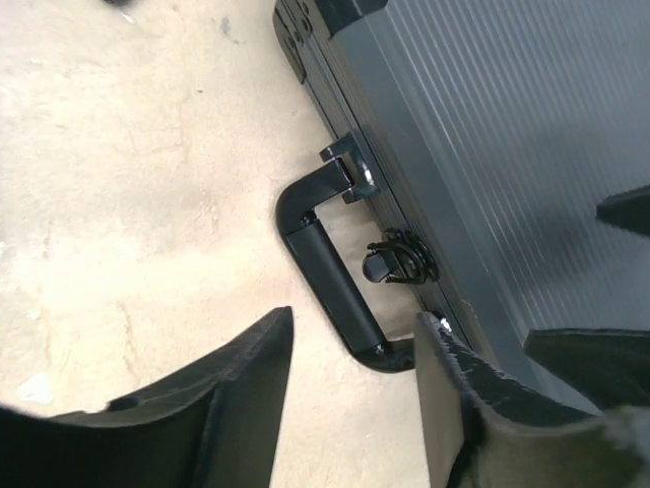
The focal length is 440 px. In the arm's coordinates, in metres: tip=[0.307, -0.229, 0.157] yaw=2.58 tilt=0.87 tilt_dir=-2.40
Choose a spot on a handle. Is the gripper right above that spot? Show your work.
Handle: pixel (386, 356)
Where the gripper would land: (294, 281)
Error right in the image: about 0.056 m
Error up in the image: about -0.048 m
Image right, in the arm's axes = (cos(yaw), sin(yaw)) = (cos(2.58), sin(2.58)) = (-0.846, 0.533)
Image up, in the arm's axes = (-sin(yaw), cos(yaw)) = (-0.533, -0.846)
Move = error right * image right + error up * image up = 0.056 * (-0.846, 0.533) + (-0.048) * (-0.533, -0.846) = (-0.022, 0.070) m
New position = tip + move = (0.307, -0.229) + (-0.022, 0.070) = (0.285, -0.159) m
Length of the move = sqrt((-0.022)^2 + 0.070^2) = 0.073 m
Lined up (within 0.02 m)? 0.073 >= 0.02, so no
